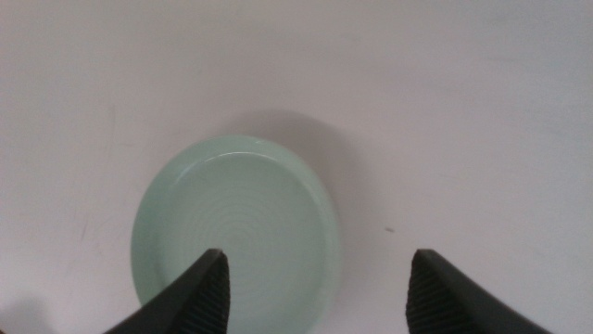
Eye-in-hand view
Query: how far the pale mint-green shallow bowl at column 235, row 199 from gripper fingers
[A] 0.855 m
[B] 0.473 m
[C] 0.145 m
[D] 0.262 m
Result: D
